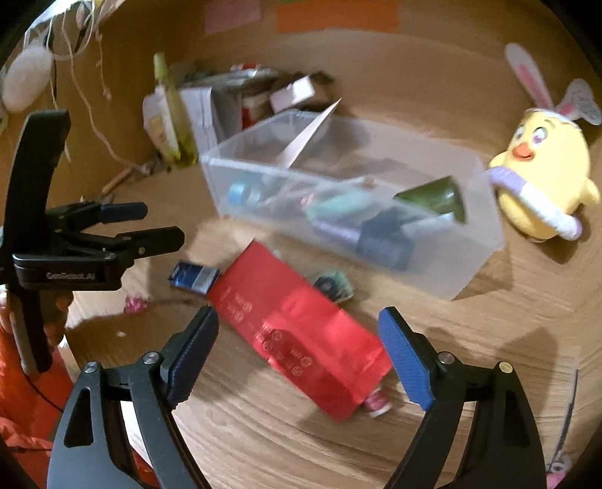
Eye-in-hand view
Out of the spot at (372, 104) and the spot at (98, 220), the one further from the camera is the spot at (372, 104).
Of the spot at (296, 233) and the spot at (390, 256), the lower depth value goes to the spot at (390, 256).
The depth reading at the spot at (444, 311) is 16 centimetres.
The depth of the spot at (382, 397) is 11 centimetres.
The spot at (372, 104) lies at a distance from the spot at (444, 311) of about 33 centimetres.
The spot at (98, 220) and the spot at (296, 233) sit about 20 centimetres from each other.
